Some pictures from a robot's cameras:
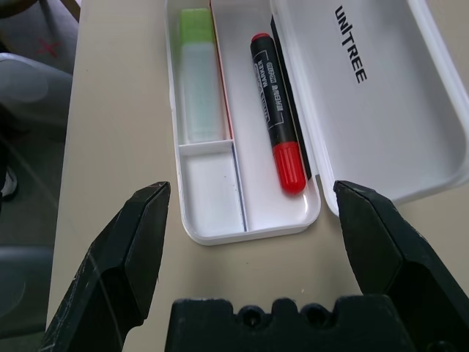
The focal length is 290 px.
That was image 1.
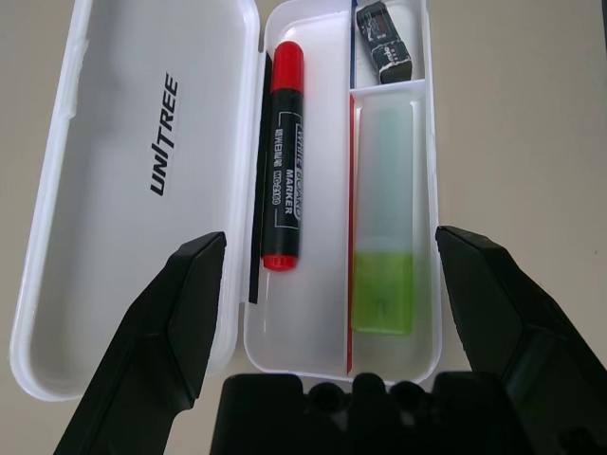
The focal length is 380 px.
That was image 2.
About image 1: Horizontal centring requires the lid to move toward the left.
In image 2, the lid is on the left.
